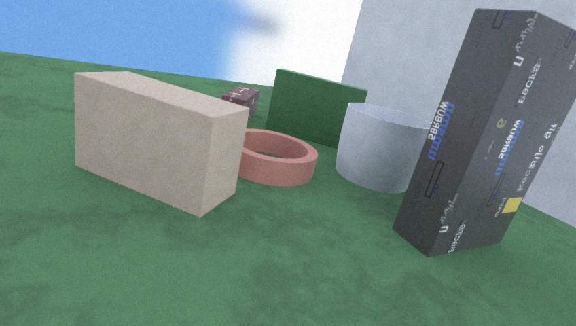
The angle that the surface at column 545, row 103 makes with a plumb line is 0 deg.
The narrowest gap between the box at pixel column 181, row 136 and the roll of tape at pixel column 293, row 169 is 3.3 cm.
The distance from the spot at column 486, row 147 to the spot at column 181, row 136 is 20.1 cm.
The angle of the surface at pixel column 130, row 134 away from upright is 0 deg.
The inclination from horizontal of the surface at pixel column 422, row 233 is 90 deg.
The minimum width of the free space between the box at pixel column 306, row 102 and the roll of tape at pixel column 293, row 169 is 8.3 cm.
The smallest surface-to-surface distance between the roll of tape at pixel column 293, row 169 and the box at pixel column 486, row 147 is 9.2 cm.
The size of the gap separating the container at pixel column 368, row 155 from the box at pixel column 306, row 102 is 3.0 cm.
